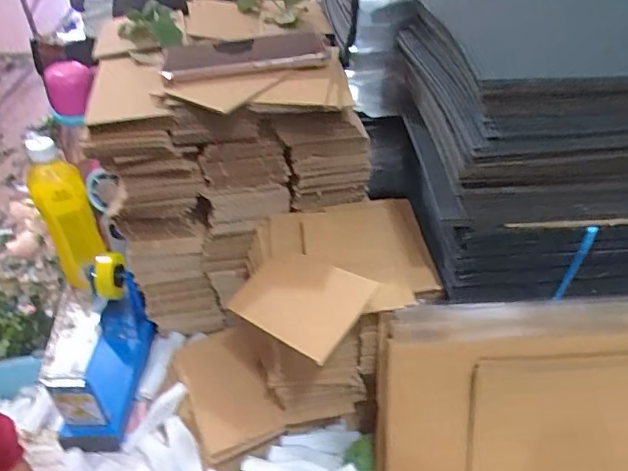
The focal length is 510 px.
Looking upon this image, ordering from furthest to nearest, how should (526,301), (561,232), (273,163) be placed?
1. (273,163)
2. (526,301)
3. (561,232)

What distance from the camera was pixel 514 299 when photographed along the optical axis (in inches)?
17.95

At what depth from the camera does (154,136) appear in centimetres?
49.7

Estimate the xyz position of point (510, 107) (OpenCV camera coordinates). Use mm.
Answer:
(133, -87, 335)

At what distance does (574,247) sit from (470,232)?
0.096 meters

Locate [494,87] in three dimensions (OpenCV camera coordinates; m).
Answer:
(0.120, -0.098, 0.329)

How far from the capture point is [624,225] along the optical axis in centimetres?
41.3

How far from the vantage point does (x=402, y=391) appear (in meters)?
0.466

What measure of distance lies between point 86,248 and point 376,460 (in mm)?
468

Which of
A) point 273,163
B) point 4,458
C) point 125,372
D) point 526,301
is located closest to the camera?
point 4,458

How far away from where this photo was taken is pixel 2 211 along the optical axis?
243.6cm

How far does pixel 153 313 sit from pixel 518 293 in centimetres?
43.1

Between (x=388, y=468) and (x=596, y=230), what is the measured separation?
0.293 meters

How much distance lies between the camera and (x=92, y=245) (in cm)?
70.1

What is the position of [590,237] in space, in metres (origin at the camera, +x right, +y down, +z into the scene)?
(0.234, 0.002, 0.417)

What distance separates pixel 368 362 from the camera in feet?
1.605

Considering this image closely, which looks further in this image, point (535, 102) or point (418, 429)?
point (418, 429)

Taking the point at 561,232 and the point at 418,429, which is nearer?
the point at 561,232

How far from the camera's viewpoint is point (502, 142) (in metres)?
0.350

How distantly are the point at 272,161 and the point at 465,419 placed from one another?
31.4cm

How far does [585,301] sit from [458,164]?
18.3cm

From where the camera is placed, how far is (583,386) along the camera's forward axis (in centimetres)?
44.5

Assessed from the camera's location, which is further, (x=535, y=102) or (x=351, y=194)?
(x=351, y=194)
